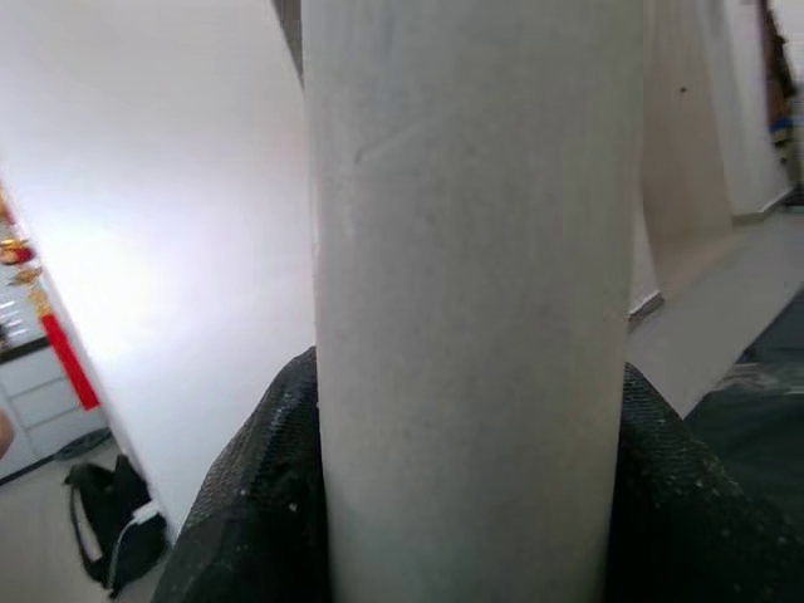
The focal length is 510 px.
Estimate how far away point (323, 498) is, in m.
0.062
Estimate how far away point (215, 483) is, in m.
0.061
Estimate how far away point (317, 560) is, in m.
0.060
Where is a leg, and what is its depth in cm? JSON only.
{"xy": [464, 289], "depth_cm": 5.1}
